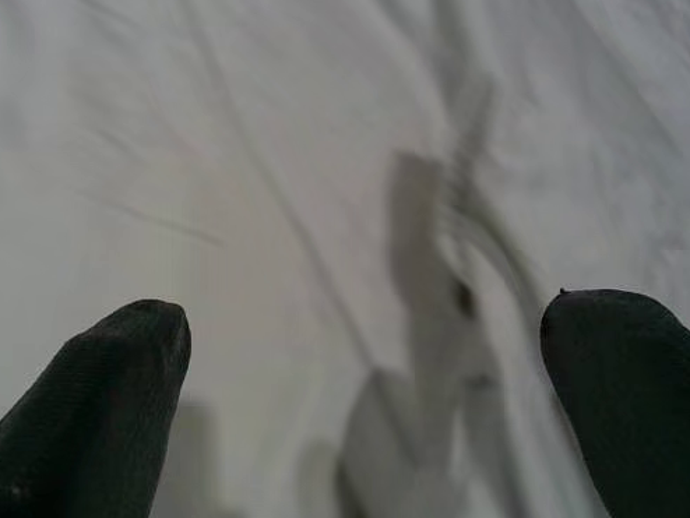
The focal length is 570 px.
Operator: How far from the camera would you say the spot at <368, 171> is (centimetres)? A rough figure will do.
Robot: 19 centimetres.
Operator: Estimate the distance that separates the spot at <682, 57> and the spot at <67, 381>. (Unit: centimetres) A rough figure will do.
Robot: 26 centimetres.
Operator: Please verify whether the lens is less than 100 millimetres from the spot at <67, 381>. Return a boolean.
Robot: True
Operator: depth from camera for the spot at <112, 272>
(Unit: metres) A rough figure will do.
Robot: 0.18 metres.
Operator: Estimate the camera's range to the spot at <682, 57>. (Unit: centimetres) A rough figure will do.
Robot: 24 centimetres.
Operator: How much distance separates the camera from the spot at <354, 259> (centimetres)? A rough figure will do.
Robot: 18 centimetres.
